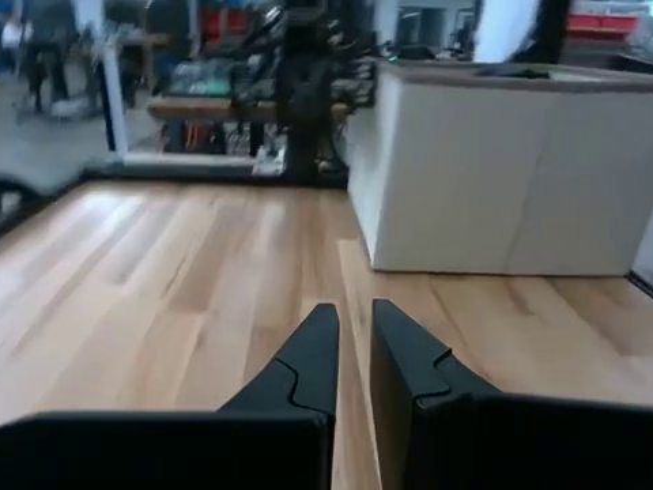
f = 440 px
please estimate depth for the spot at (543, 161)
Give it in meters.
0.438 m.

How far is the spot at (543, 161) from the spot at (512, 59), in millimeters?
346 mm.

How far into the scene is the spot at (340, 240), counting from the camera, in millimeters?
562 mm.

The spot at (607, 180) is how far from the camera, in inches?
17.9 in.

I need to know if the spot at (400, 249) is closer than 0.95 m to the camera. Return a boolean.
True

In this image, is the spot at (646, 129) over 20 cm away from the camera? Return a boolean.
True

